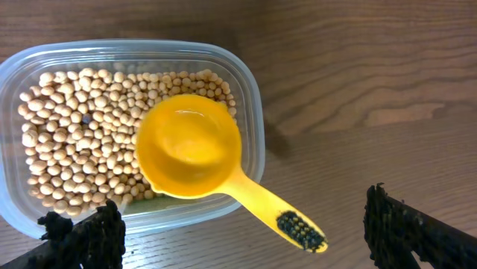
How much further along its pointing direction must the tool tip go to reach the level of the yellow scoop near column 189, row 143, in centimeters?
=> I'd say 6.9 cm.
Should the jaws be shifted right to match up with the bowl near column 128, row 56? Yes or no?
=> No.
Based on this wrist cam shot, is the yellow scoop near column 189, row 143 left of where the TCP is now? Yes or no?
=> Yes.
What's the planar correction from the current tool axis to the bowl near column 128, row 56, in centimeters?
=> Move 6.9 cm left and 5.2 cm up.
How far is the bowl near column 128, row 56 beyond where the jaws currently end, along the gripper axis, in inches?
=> Around 3.4 in forward.
